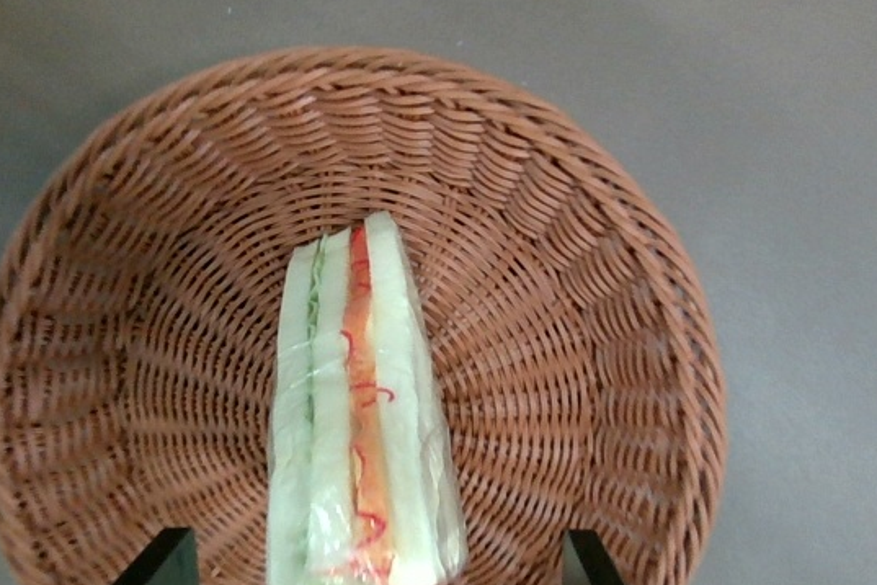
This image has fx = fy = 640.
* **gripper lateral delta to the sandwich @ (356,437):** 1 centimetre to the left
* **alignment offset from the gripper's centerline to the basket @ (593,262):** 8 centimetres to the right and 7 centimetres up
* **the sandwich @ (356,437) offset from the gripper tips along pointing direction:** 3 centimetres
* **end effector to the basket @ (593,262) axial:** 10 centimetres
